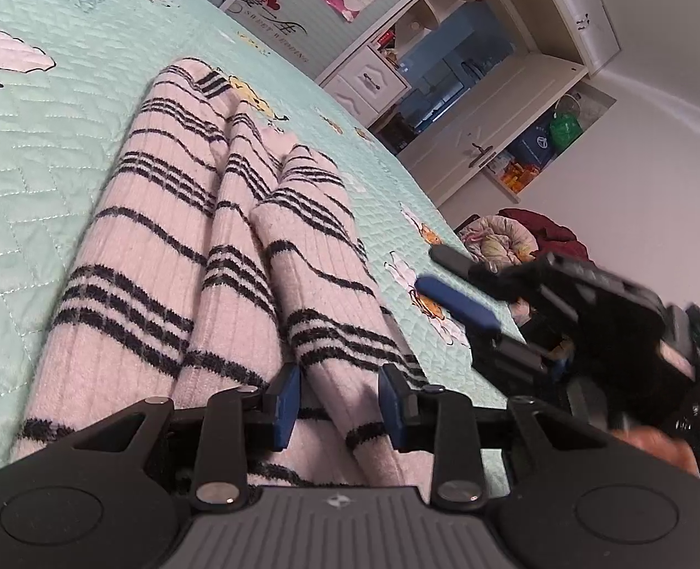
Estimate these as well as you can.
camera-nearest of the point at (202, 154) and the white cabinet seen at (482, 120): The point at (202, 154).
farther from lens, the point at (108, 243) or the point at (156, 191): The point at (156, 191).
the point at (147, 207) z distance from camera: 15.1 cm.
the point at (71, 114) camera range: 17.4 cm.
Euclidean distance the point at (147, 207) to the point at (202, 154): 9.0 cm.
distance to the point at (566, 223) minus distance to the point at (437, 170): -64.7 cm.
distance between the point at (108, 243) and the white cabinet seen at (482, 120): 300.1 cm.
